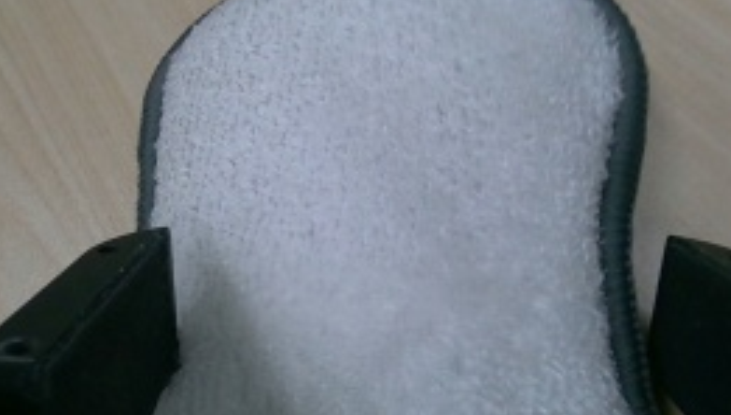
I need the actual distance from the spot at (656, 335) to the spot at (667, 225), not the on-screen one. Use mm. Digits only.
32

Depth check: which is nearer the camera, the spot at (656, 335) or the spot at (723, 18)?
spot at (656, 335)

200 millimetres — is the spot at (561, 208) closer than that to the camera?
Yes

Report the depth value at the spot at (432, 152). Use mm. Digits only.
99

Which is the more faraway one, the spot at (667, 225) or the spot at (707, 385)?
spot at (667, 225)

How far is the spot at (583, 166) from where the picture was taken in mm? Digits only.
94

